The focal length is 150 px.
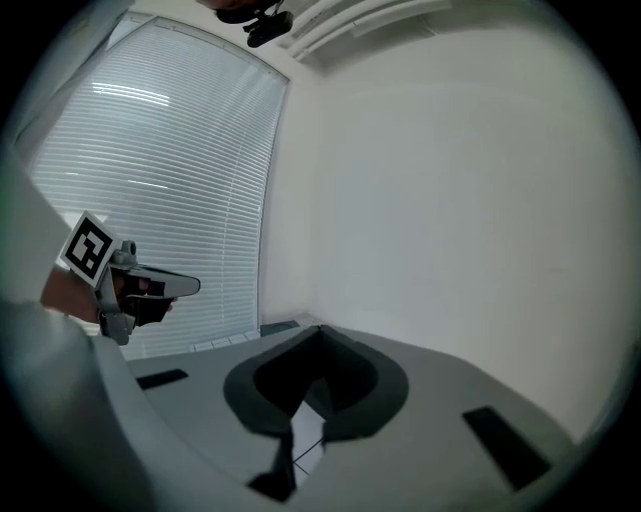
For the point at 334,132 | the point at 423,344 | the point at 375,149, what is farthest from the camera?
the point at 334,132

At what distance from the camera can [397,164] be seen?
1.816 ft

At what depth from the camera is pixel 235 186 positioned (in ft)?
1.885

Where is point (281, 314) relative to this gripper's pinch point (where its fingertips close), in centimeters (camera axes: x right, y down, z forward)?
(-19.5, 26.0, 63.5)

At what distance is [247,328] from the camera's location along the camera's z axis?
609 millimetres

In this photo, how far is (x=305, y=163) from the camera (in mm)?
834

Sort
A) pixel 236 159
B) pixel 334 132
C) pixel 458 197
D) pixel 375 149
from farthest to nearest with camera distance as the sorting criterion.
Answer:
pixel 334 132
pixel 375 149
pixel 236 159
pixel 458 197

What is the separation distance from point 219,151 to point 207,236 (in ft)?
1.228

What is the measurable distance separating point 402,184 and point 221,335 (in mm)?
972

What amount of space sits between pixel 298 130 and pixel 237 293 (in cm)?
98.3

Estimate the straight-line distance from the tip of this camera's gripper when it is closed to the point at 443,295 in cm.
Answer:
54.2

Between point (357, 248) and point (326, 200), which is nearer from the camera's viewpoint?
point (357, 248)

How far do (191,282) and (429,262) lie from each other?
640 millimetres

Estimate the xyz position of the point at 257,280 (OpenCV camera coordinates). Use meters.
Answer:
(-0.286, 0.119, 0.652)

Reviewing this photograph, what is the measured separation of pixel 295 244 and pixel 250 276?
0.945ft

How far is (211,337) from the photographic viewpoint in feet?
1.614

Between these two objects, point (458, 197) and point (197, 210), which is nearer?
point (458, 197)

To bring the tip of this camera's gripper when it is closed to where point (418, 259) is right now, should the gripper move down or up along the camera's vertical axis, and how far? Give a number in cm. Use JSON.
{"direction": "up", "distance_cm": 3.4}

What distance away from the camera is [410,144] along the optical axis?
51.1 cm

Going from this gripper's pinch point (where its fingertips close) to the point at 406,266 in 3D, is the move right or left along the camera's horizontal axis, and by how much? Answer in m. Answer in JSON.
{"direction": "right", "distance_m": 0.327}

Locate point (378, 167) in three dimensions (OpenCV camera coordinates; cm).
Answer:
(26.0, -39.7, 61.1)

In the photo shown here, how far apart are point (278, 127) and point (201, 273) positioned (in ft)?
2.758

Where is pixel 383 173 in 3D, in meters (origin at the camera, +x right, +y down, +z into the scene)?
(0.275, -0.359, 0.596)

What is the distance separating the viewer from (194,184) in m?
0.452

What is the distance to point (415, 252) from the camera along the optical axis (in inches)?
19.88

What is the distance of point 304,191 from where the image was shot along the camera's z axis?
836 millimetres

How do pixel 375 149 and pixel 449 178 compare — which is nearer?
pixel 449 178
